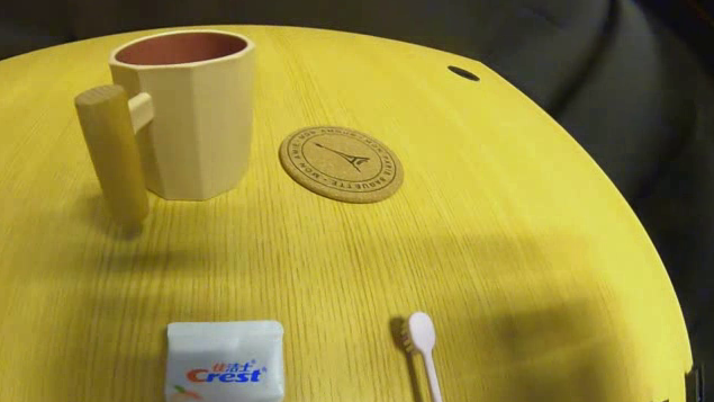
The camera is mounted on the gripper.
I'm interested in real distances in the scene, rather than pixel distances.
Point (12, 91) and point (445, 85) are 547 millimetres apart.
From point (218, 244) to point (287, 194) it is 62 millimetres.
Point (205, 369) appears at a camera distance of 117 millimetres.
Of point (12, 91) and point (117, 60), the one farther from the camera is point (12, 91).
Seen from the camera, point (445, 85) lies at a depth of 470 millimetres.
